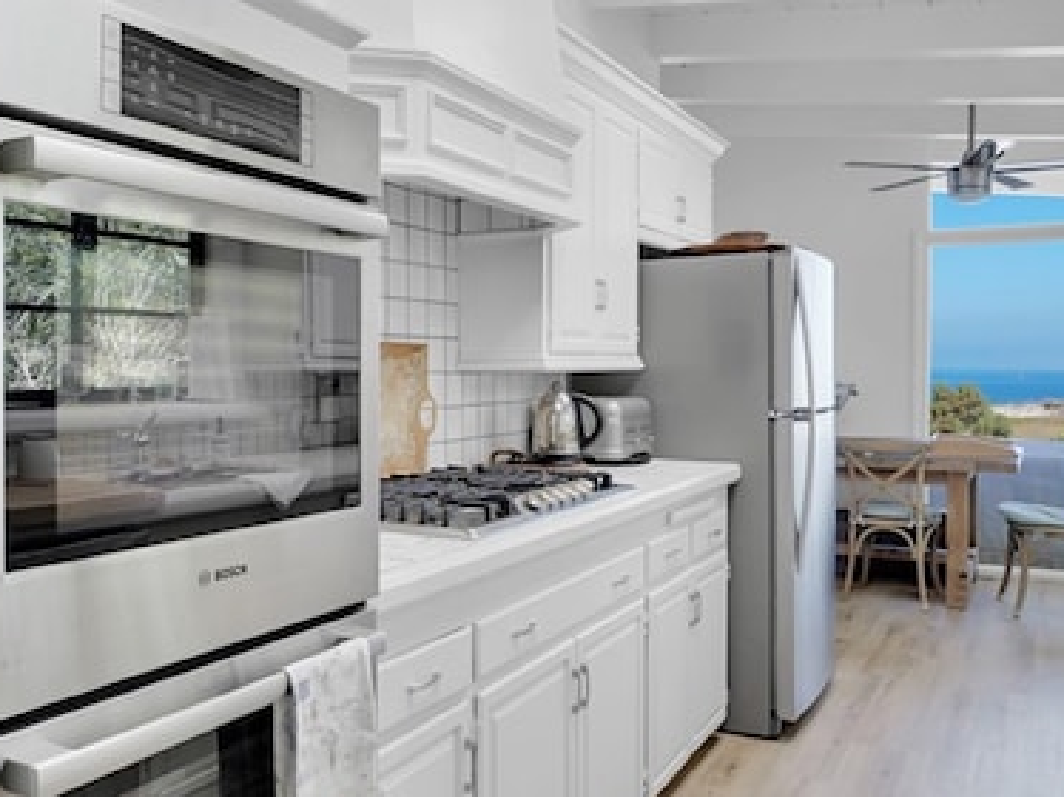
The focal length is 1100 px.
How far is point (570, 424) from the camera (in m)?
3.648
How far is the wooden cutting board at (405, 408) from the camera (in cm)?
300.2
